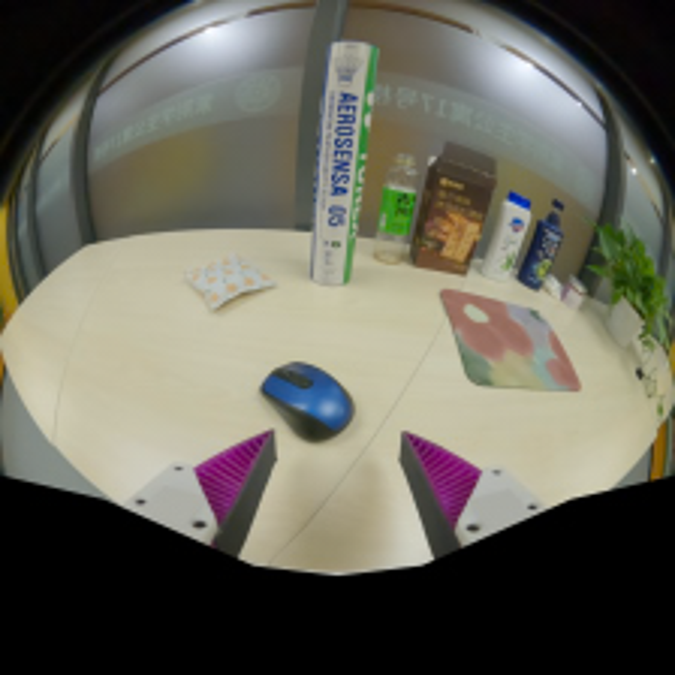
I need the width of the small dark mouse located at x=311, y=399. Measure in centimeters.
~5.6 cm
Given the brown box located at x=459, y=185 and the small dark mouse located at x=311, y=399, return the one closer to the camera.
The small dark mouse
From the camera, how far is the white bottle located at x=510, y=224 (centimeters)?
~40.6 cm
